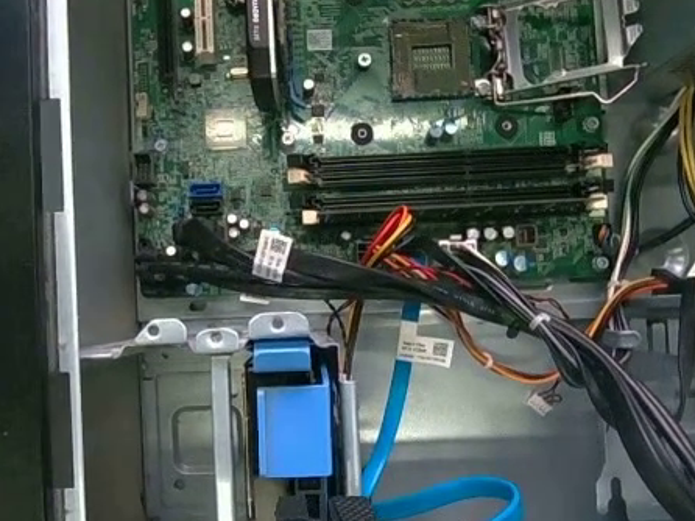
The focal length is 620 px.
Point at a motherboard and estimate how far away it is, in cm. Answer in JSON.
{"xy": [320, 89], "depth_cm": 32.3}
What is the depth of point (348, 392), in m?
0.19
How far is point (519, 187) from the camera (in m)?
0.31
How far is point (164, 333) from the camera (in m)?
0.18
